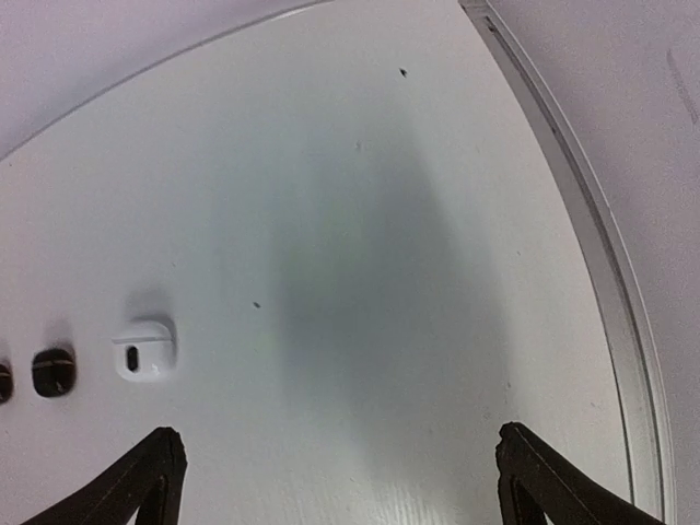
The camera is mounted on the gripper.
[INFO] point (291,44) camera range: 0.330 meters.
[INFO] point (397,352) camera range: 0.237 meters.
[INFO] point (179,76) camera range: 0.349 meters.
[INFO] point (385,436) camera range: 0.224 meters.
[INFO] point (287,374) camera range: 0.246 meters.
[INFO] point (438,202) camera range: 0.260 meters.
